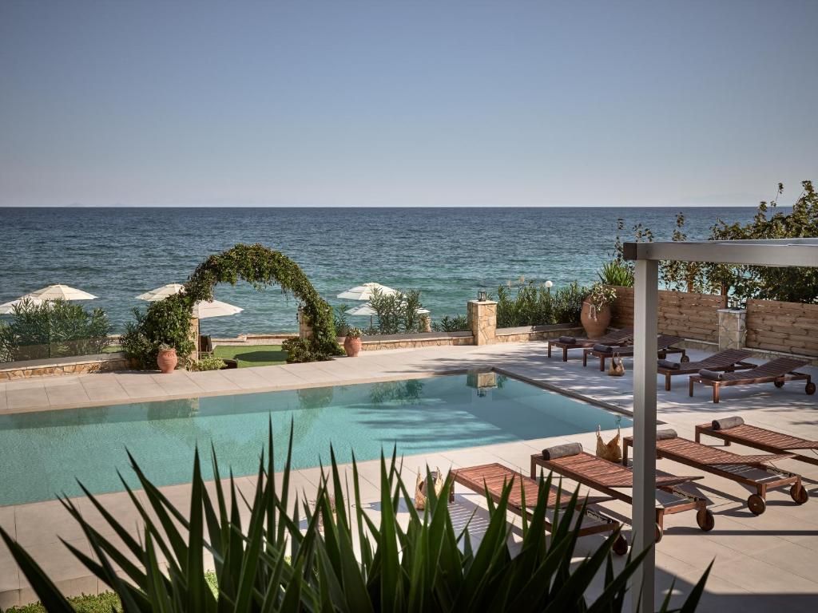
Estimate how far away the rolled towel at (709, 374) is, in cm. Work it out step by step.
Opposite edges: (698, 373), (723, 376)
Physical size ≈ 36.4 cm
Size in pixels = √((723 − 698)² + (376 − 373)²) = 25 px
Focal length ≈ 770 px
Distance from the camera = focal length × physical size / size in pixels = 770 × 36.4 / 25 = 1121.1 cm
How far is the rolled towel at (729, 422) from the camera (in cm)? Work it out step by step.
Opposite edges: (711, 426), (744, 420)
Physical size ≈ 35.3 cm
Size in pixels = √((744 − 711)² + (426 − 420)²) = 34 px
Distance from the camera = focal length × physical size / size in pixels = 770 × 35.3 / 34 = 799.4 cm
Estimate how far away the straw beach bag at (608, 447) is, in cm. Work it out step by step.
Opposite edges: (618, 429), (618, 462)
Physical size ≈ 34.3 cm
Size in pixels = 462 − 429 = 33 px
Distance from the camera = focal length × physical size / size in pixels = 770 × 34.3 / 33 = 800.3 cm
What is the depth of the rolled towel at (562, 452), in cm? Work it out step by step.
Opposite edges: (541, 454), (582, 447)
Physical size ≈ 40.0 cm
Size in pixels = √((582 − 541)² + (454 − 447)²) = 42 px
Distance from the camera = focal length × physical size / size in pixels = 770 × 40.0 / 42 = 733.3 cm
